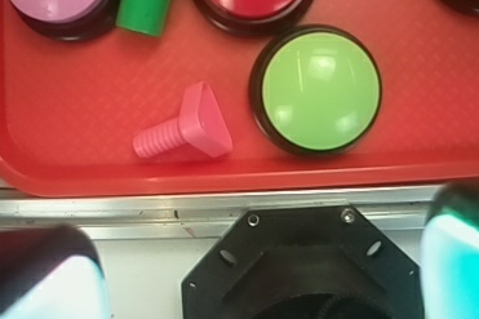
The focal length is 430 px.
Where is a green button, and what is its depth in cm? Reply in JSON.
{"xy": [319, 91], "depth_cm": 25.9}
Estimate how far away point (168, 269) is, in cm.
28.2
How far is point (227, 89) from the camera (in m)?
0.290
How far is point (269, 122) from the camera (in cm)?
26.5
